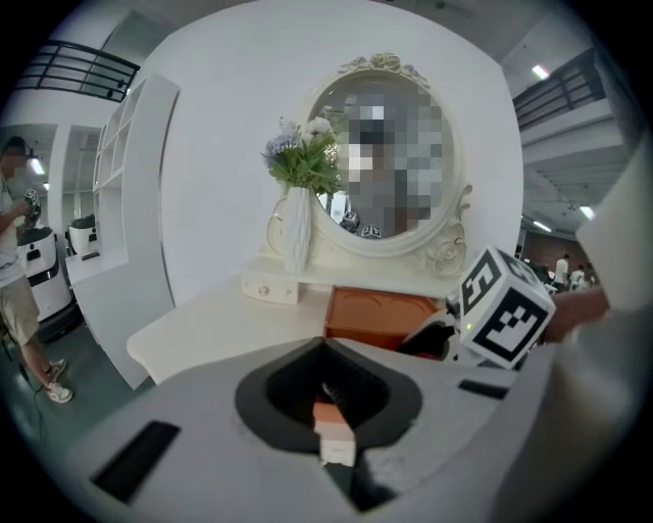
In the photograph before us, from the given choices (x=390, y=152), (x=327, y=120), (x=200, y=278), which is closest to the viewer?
(x=327, y=120)

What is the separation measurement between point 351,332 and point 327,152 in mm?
368

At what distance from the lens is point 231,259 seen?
0.624 meters

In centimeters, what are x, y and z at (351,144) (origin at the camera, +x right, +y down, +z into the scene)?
(9.0, -39.2, 43.9)

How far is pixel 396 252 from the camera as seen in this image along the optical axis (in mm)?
437

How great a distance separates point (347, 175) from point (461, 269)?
1.691ft

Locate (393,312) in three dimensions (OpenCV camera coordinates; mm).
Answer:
(143, 105, 295)

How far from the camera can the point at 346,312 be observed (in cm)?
28.4

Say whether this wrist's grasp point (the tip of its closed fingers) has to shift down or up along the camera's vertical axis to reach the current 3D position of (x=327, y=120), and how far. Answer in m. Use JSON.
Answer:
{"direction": "up", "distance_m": 0.346}

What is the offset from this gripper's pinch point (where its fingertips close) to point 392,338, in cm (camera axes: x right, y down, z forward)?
(10.8, 7.9, 12.5)

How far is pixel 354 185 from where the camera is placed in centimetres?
48.4

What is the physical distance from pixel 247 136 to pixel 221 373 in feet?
2.412

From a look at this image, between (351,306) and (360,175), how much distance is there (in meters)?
0.422

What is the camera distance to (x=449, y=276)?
0.439 metres

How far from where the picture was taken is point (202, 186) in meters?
0.562

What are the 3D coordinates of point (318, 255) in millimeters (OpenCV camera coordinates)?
(-18, -18, 487)

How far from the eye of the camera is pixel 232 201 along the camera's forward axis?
0.553 metres

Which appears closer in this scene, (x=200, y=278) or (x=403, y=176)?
(x=403, y=176)

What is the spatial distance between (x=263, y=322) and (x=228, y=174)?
0.600m

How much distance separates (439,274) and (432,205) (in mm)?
227

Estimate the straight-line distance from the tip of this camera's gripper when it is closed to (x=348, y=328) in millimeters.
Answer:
145

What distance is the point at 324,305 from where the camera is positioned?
41.7 cm

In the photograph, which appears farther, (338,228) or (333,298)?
(338,228)

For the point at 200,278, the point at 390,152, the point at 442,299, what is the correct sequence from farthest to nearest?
1. the point at 200,278
2. the point at 390,152
3. the point at 442,299

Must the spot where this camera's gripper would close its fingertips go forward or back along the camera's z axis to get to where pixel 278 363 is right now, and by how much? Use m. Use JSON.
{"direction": "back", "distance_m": 0.043}

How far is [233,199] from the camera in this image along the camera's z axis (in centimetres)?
55.1
